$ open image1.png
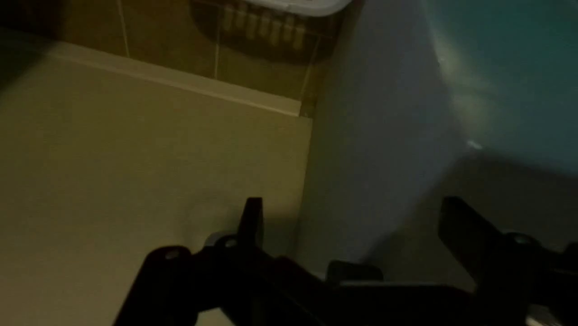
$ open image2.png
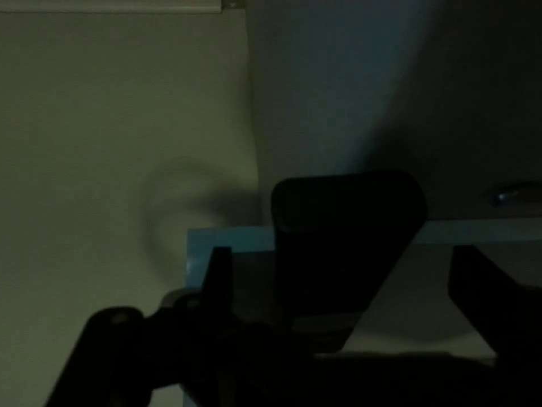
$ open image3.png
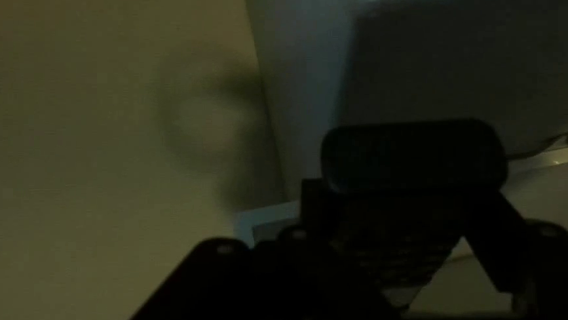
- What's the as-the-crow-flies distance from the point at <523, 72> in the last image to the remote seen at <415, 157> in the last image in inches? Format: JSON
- {"answer_in": 6.8}
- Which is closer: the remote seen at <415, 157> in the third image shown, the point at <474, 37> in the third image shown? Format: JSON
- {"answer": "remote seen at <415, 157> in the third image shown"}
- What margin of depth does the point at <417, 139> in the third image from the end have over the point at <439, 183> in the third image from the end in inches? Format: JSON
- {"answer_in": 1.9}
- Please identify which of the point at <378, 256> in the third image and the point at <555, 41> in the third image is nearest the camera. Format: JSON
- {"answer": "point at <378, 256> in the third image"}
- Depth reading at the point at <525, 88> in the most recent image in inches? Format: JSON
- {"answer_in": 11.0}
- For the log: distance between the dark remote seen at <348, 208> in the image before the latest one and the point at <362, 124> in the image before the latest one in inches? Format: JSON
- {"answer_in": 1.2}
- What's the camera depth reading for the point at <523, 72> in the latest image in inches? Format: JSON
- {"answer_in": 10.3}
